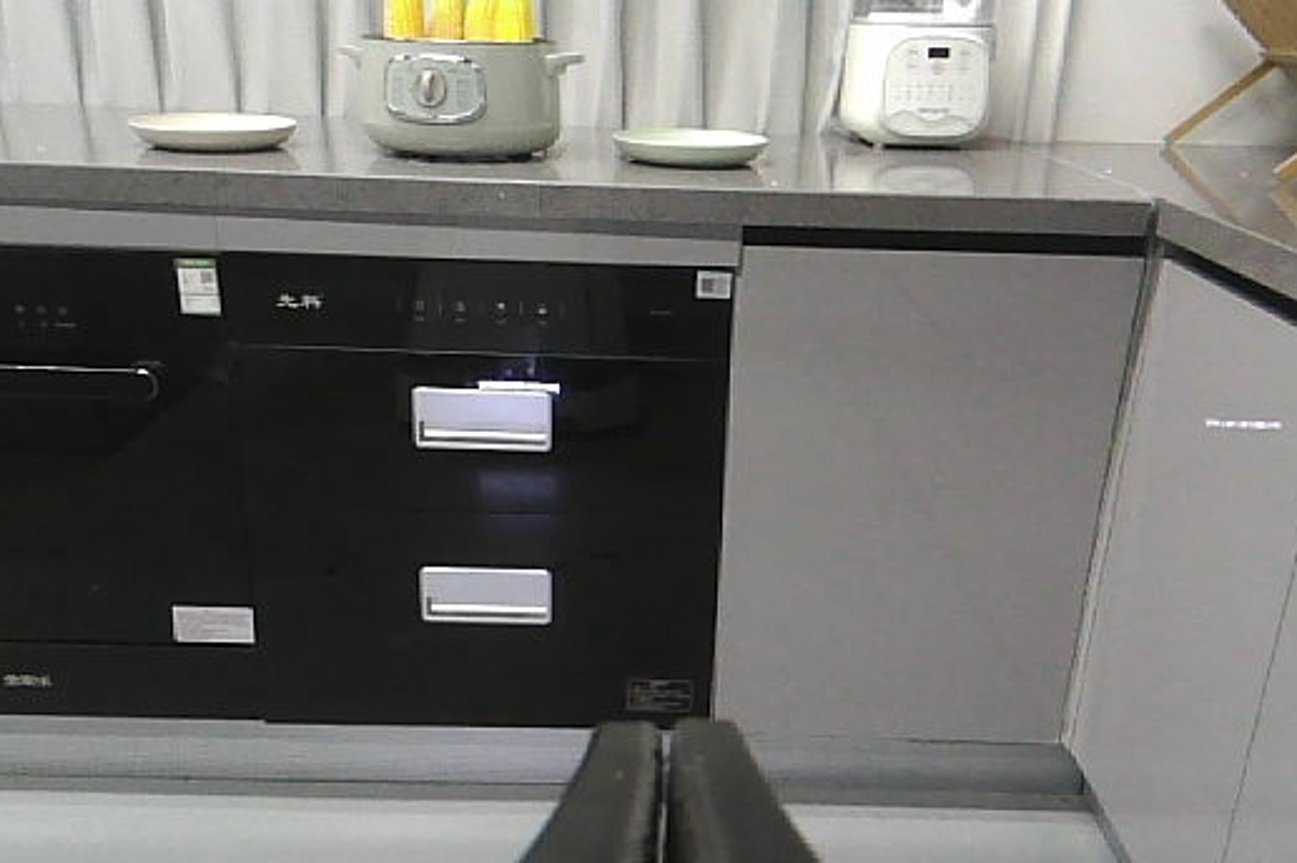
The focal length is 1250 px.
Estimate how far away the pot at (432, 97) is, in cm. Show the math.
True span ≈ 23.6 cm
Edge pixels: (359, 96), (557, 100)
Apparent span = √((557 − 359)² + (100 − 96)²) = 198 px
Depth = focal length × true span ÷ apparent span = 1250 × 23.6 ÷ 198 = 149.0 cm
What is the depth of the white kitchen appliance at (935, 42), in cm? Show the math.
True span ≈ 20.3 cm
Edge pixels: (849, 39), (991, 44)
Apparent span = √((991 − 849)² + (44 − 39)²) = 142 px
Depth = focal length × true span ÷ apparent span = 1250 × 20.3 ÷ 142 = 178.7 cm
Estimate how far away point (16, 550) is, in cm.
156.2
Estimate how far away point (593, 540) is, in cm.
156.6
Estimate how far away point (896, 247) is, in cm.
141.1
